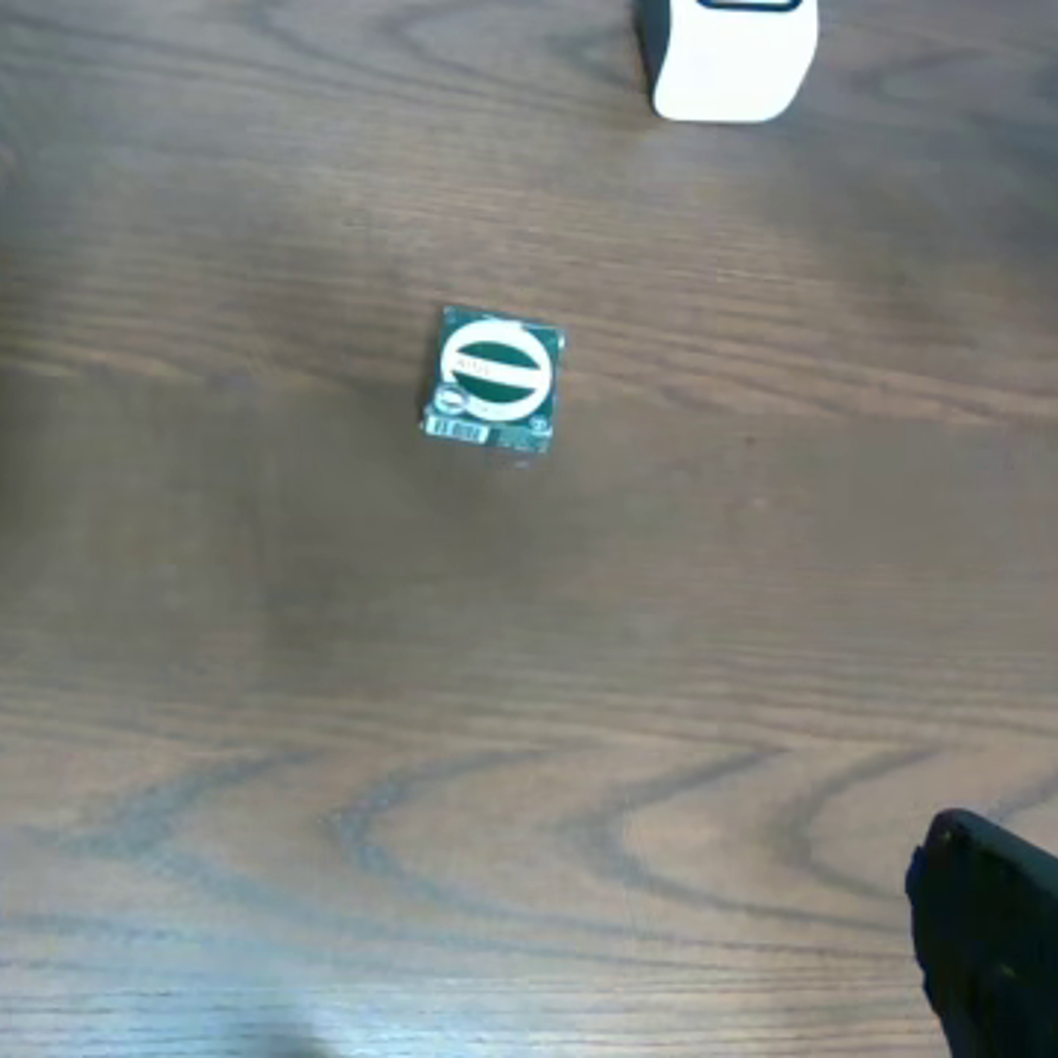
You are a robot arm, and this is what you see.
Measure the width of the teal packet at (498, 365) from the image.
0.062 m wide.

